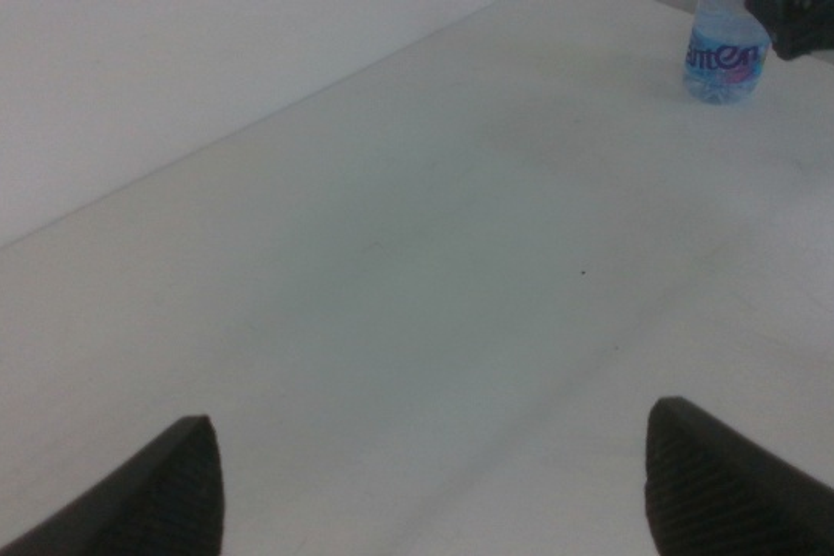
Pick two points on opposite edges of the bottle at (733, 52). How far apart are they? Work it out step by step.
True size ≈ 6.0 cm
Endpoints: (689, 43), (763, 59)
Size in pixels = √((763 − 689)² + (59 − 43)²) = 76 px
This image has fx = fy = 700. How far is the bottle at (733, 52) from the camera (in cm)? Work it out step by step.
Depth = focal length × true size ÷ size in pixels = 700 × 6.0 ÷ 76 = 55.3 cm
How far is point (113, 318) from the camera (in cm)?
49.6
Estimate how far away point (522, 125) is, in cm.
61.5
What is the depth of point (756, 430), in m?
0.391
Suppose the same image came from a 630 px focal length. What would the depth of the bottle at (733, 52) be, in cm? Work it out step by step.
Depth = focal length × true size ÷ size in pixels = 630 × 6.0 ÷ 76 = 49.7 cm
